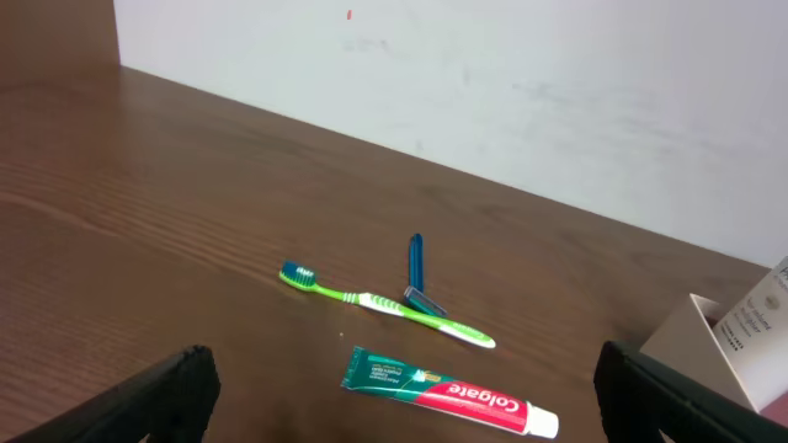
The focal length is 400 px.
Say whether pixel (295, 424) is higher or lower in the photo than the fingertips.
Lower

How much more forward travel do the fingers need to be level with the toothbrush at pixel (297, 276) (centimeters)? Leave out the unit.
20.5

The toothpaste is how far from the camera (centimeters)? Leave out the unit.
26.8

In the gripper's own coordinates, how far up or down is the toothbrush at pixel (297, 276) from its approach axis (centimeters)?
11.2 down

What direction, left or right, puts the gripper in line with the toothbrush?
left

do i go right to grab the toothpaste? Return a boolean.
False

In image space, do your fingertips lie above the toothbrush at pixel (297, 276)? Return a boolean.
False

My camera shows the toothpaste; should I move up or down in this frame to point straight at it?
down

